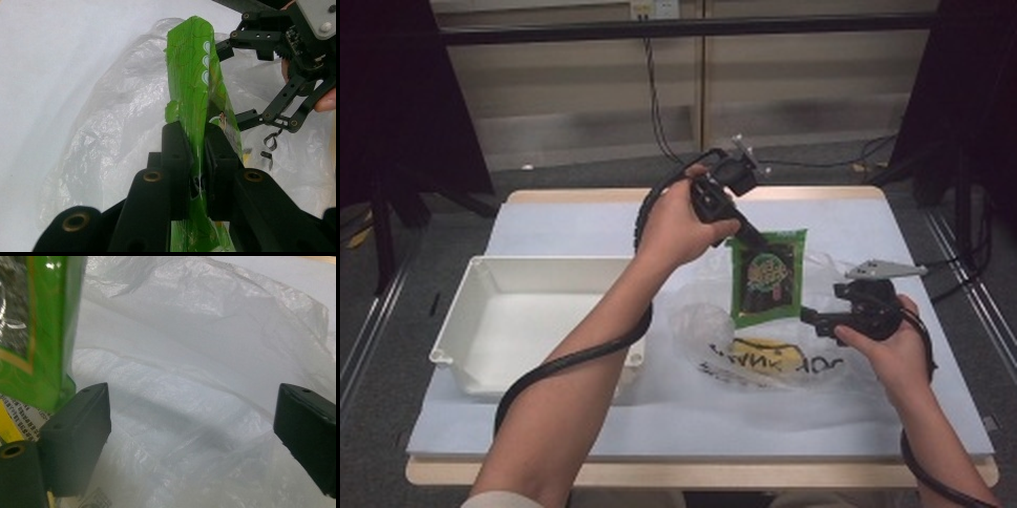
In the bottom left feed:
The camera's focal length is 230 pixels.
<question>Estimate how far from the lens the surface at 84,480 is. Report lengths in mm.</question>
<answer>77 mm</answer>
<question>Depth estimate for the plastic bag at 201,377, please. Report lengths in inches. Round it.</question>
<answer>7 in</answer>
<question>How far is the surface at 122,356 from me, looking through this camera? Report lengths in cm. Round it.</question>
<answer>21 cm</answer>
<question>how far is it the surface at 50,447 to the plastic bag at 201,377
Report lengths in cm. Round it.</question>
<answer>14 cm</answer>
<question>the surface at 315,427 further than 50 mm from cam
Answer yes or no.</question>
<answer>Yes</answer>
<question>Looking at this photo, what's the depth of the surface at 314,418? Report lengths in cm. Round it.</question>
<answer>8 cm</answer>
